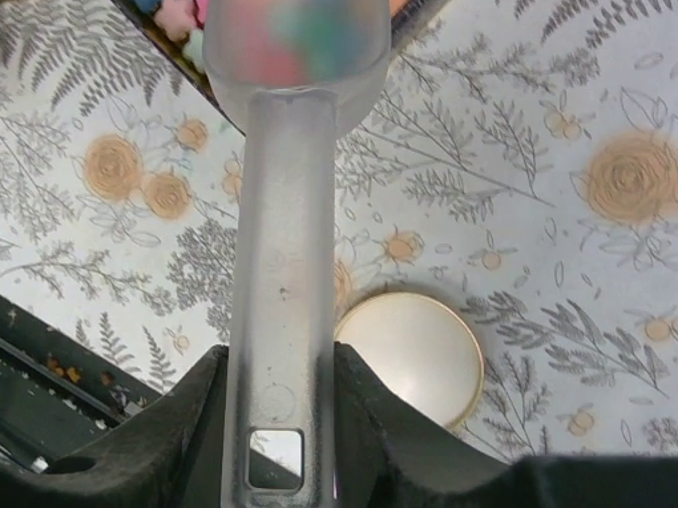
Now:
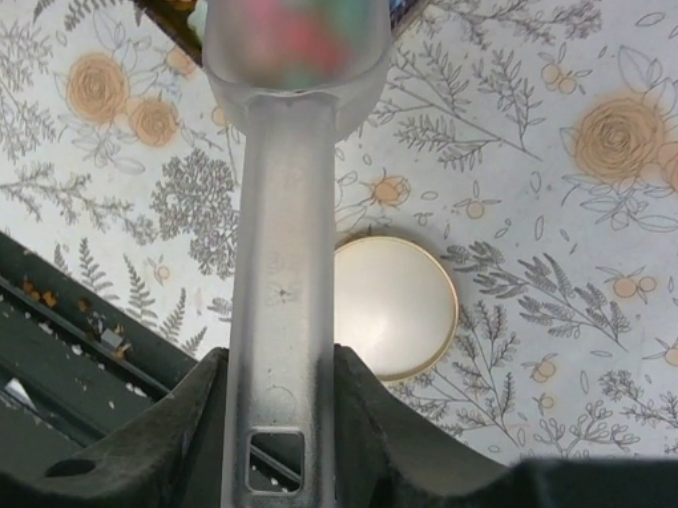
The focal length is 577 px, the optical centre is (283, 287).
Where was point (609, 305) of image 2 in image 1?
[643, 349]
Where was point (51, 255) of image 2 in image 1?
[73, 331]
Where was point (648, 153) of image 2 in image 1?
[663, 191]
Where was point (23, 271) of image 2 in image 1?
[47, 348]
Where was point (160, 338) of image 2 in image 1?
hidden
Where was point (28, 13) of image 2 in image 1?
[47, 104]
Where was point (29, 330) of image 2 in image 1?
[54, 407]
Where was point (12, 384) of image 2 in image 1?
[38, 463]
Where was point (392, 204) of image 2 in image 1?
[407, 260]
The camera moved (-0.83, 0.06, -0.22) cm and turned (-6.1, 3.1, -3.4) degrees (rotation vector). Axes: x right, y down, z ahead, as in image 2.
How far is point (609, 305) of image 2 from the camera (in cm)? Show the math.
Match in image 1: (643, 349)
Lens distortion: small
Corrected for the turn = (643, 349) rotated by (6.1, -3.1, 3.4) degrees = (596, 306)
Shift in x = 596 - 609 = -13 px
Pixels from centre = 596 - 283 = 313 px
Depth = (focal length * move right - pixels from centre * move ahead) / shift = (577 * (-0.83) - 313 * (-0.22)) / (-13) = (-478.91 - (-68.86)) / (-13) = -410.05 / (-13) = 31.5 cm
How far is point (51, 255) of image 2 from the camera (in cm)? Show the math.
Match in image 1: (73, 331)
Lens distortion: small
Corrected for the turn = (73, 331) rotated by (6.1, -3.1, 3.4) degrees = (37, 256)
Shift in x = 37 - 51 = -14 px
Pixels from centre = 37 - 283 = -246 px
Depth = (focal length * move right - pixels from centre * move ahead) / shift = (577 * (-0.83) - (-246) * (-0.22)) / (-14) = (-478.91 - 54.12) / (-14) = -533.03 / (-14) = 38.1 cm
